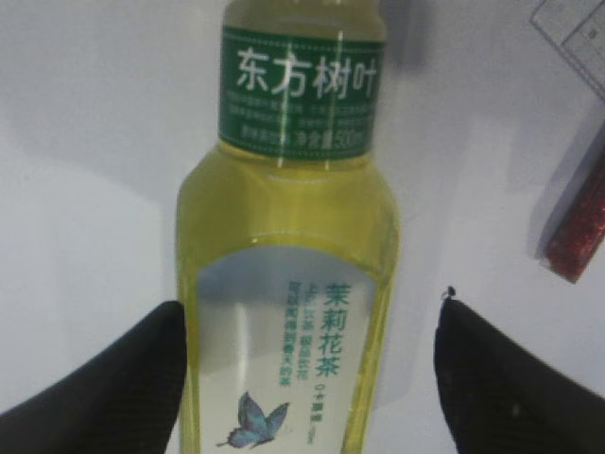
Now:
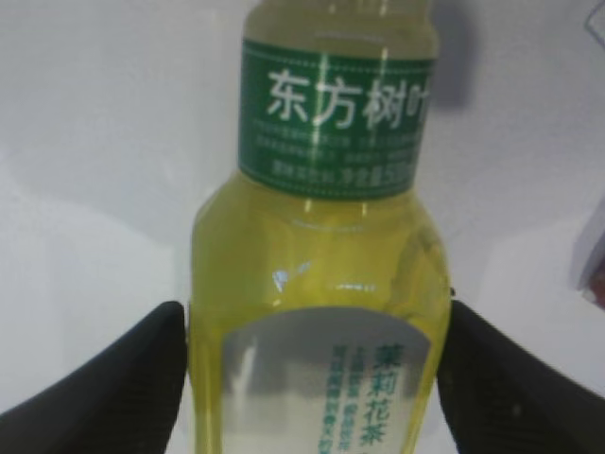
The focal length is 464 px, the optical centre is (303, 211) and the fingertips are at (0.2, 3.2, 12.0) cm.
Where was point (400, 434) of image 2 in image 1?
[353, 369]
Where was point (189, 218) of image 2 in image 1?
[175, 188]
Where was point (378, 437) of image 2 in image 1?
[333, 369]
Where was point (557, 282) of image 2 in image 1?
[516, 252]
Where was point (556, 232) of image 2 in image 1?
[513, 204]
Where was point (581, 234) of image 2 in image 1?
[537, 205]
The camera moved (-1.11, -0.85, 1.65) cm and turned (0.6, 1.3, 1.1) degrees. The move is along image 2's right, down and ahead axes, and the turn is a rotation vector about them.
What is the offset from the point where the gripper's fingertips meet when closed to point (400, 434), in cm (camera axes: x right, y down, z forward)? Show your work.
In image 1: (353, 369)
Lens distortion: small
Without the rotation = (353, 369) rotated by (-0.6, -1.3, -1.1) degrees = (346, 373)
Parallax in y = 373 - 434 = -61 px
Pixels from centre = 373 - 211 = 162 px
Depth = (focal length × move down - pixels from centre × move ahead) / parallax = (464 × (-0.85) - 162 × 1.65) / (-61) = (-394.4 - 267.3) / (-61) = -661.7 / (-61) = 10.8 cm
Right of the camera = (x - centre x) × depth / focal length = (400 - 303) × 10.8 / 464 = 2.3 cm
Down from the camera = (y - centre y) × depth / focal length = (434 - 211) × 10.8 / 464 = 5.2 cm
From the fingertips = (right, down, depth) - fingertips = (2.3, 5.2, 10.8) - (0.2, 3.2, 12.0) = (2.1, 2.0, -1.2) cm
Is that point where the fingertips would close? maybe
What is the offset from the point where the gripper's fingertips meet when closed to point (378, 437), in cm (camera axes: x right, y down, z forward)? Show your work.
In image 1: (333, 369)
Lens distortion: small
Without the rotation = (333, 369) rotated by (-0.6, -1.3, -1.1) degrees = (326, 374)
Parallax in y = 374 - 437 = -63 px
Pixels from centre = 374 - 211 = 163 px
Depth = (focal length × move down - pixels from centre × move ahead) / parallax = (464 × (-0.85) - 163 × 1.65) / (-63) = (-394.4 - 268.95) / (-63) = -663.35 / (-63) = 10.5 cm
Right of the camera = (x - centre x) × depth / focal length = (378 - 303) × 10.5 / 464 = 1.7 cm
Down from the camera = (y - centre y) × depth / focal length = (437 - 211) × 10.5 / 464 = 5.1 cm
From the fingertips = (right, down, depth) - fingertips = (1.7, 5.1, 10.5) - (0.2, 3.2, 12.0) = (1.5, 1.9, -1.5) cm
Is that point where the fingertips would close? maybe
